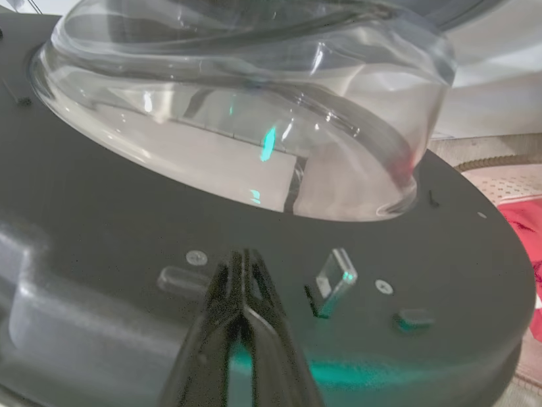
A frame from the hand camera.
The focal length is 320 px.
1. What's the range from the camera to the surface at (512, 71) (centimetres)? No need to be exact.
36
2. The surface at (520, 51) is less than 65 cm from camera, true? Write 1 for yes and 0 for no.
1
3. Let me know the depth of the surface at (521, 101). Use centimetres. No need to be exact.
42
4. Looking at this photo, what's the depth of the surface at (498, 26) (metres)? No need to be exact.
0.31
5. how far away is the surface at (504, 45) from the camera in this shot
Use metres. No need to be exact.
0.33
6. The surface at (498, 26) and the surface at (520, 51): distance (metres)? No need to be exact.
0.04
